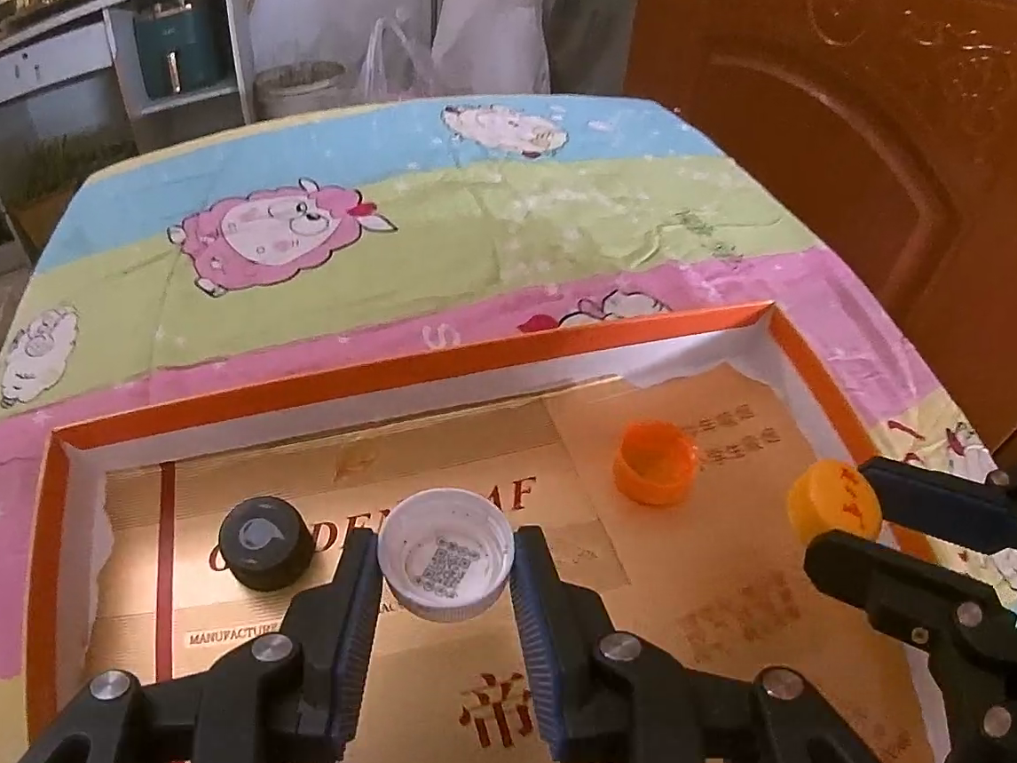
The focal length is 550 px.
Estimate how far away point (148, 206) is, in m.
0.32
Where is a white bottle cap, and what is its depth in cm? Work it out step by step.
Location: (447, 552)
Edge pixels: (446, 488), (446, 623)
Span in pixels = 623 - 488 = 135 px
True span ~ 3.1 cm
Distance = focal length * true span / span in pixels = 550 * 3.1 / 135 = 12.6 cm
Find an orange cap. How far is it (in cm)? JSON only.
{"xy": [656, 462], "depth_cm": 18.6}
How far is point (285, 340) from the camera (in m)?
0.24
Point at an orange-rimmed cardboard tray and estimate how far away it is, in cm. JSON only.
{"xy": [366, 373], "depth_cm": 18.3}
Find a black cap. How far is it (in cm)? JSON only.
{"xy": [265, 542], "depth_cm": 15.9}
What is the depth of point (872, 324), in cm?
25.7
